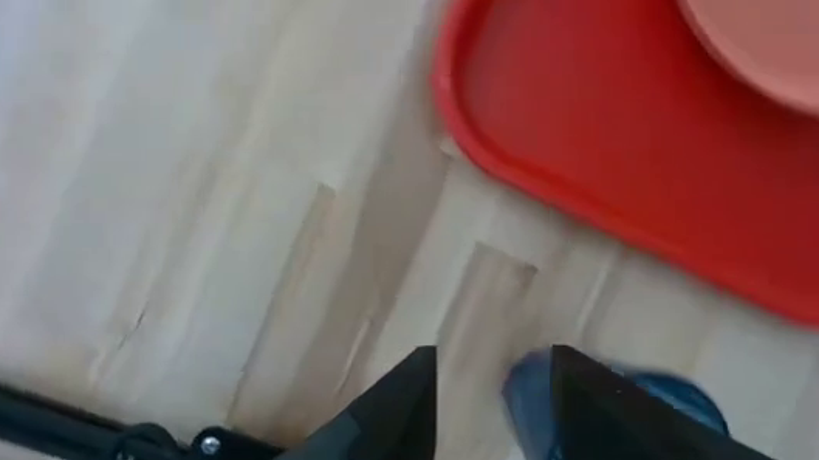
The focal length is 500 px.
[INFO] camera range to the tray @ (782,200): 346 millimetres
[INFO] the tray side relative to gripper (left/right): right
